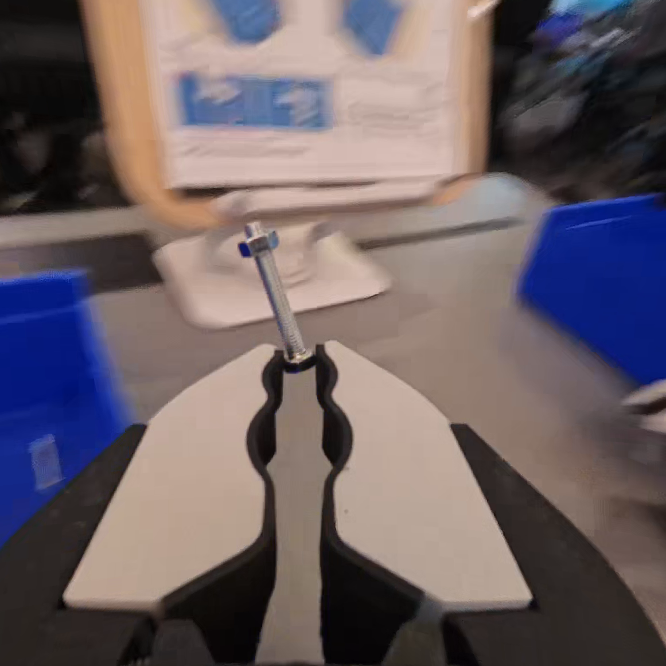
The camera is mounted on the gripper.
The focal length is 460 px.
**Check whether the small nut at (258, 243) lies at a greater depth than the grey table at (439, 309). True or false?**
False

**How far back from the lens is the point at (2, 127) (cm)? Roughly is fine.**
158 cm

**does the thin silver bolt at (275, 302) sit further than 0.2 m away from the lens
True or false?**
False

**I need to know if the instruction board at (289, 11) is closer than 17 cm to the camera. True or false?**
False

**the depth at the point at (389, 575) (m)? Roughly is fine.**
0.06 m

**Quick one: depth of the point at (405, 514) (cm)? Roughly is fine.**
7 cm

